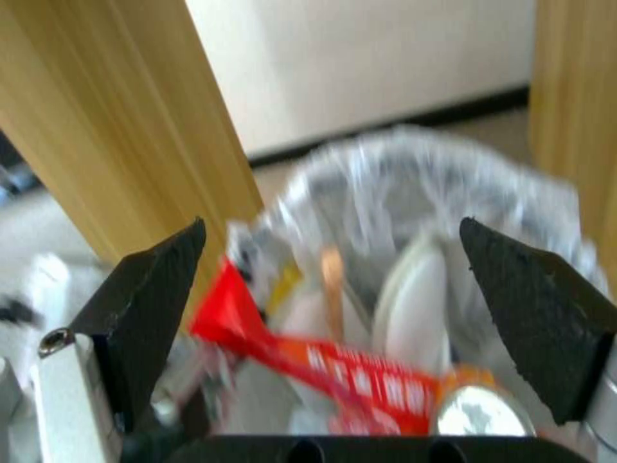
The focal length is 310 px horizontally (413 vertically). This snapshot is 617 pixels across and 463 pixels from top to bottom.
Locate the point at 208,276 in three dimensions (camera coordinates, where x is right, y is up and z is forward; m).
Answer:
(-0.209, -0.068, 0.640)

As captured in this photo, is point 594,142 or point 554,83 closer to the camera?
point 594,142

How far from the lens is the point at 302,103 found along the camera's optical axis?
0.996 m

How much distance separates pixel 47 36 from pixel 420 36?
785mm

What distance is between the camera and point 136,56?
51.6 centimetres

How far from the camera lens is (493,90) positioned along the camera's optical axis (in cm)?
84.8

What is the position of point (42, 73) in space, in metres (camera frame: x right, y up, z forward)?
(-0.339, 0.151, 0.390)

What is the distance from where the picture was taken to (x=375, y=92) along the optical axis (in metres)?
0.925

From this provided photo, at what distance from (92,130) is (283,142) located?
2.282 ft

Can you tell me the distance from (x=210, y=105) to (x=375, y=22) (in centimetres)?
46.8

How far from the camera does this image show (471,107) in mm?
871

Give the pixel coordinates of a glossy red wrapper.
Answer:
(360, 380)

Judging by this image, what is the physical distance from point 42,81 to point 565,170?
783mm

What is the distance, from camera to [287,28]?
2.899ft

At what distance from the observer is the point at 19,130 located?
368 millimetres

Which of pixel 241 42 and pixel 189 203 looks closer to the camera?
pixel 189 203

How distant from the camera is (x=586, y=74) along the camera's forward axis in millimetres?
425
